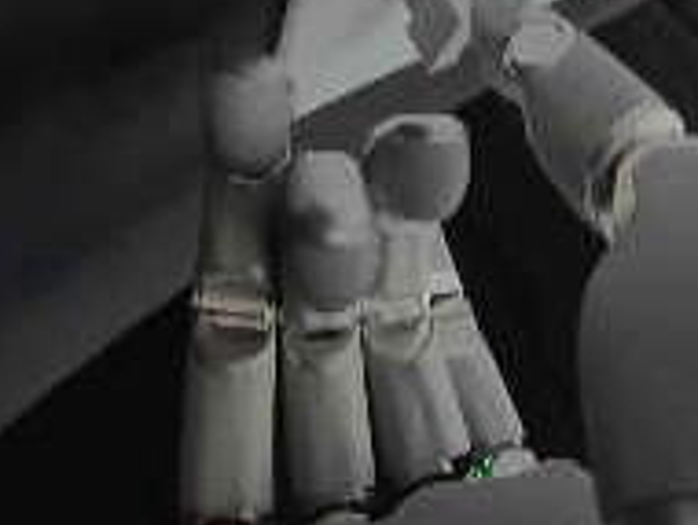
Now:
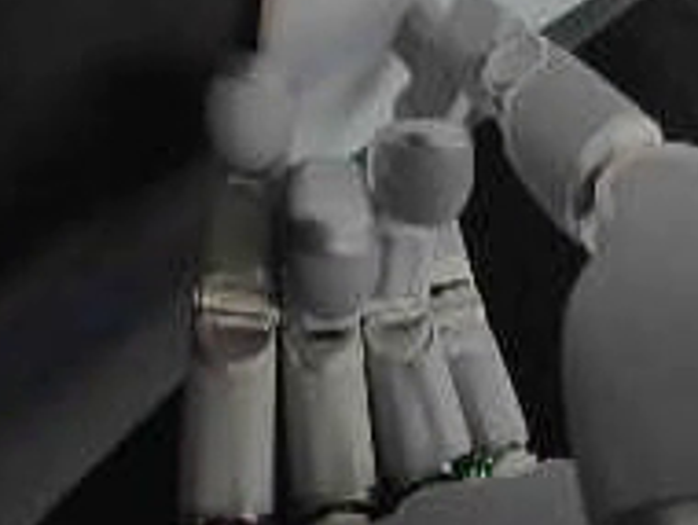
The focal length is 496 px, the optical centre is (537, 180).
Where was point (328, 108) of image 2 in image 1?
[347, 30]
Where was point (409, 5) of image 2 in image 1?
out of view
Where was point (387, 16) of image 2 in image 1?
out of view
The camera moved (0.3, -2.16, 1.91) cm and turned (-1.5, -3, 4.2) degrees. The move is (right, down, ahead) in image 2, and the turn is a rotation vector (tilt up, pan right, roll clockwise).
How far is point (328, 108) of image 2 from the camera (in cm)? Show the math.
Same point in image 1: (347, 30)
Lens distortion: too large to triangulate
Depth by eye: about 12.9 cm
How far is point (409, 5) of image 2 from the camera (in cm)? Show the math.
Same point in image 1: out of view, so can't triangulate
Depth by eye: about 12.4 cm
